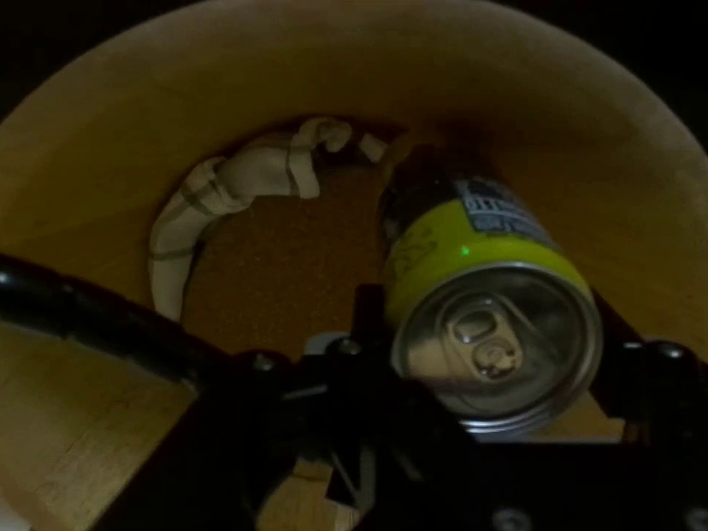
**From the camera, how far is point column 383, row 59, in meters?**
That's 0.163 meters.

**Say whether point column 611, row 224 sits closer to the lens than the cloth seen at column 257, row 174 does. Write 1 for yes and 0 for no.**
1

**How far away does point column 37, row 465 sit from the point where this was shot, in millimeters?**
240 millimeters or so.

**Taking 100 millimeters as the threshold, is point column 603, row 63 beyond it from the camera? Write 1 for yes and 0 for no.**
1

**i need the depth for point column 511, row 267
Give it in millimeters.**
Point column 511, row 267 sits about 133 millimeters away.

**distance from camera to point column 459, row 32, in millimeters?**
Depth: 146 millimeters.

